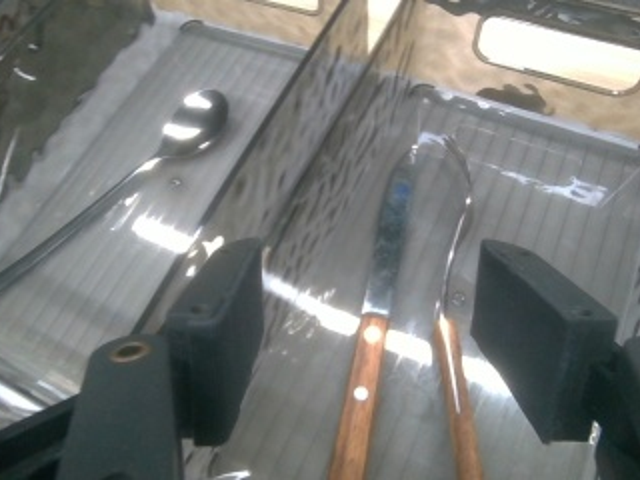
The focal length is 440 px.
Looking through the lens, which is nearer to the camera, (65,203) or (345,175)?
(345,175)

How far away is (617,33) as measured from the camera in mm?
197

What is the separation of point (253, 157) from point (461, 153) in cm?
13.4

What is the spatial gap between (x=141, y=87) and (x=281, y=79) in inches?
3.94

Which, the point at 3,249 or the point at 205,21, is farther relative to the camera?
the point at 205,21

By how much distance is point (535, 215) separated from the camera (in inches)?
9.19

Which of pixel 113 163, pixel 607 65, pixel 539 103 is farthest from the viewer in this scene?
pixel 113 163

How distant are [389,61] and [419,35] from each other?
4.1 cm

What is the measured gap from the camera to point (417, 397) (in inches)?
7.94

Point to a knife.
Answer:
(377,301)

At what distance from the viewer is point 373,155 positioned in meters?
0.254

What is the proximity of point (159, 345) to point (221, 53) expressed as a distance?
0.290 metres

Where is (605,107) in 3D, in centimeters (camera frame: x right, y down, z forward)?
(15.5, -7.2, 23.1)

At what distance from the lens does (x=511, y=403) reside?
0.196 meters

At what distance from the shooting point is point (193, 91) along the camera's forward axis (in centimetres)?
29.9

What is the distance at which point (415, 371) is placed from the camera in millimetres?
207

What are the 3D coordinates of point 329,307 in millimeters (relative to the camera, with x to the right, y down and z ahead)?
(5, 34, 224)

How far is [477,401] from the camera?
0.198 m
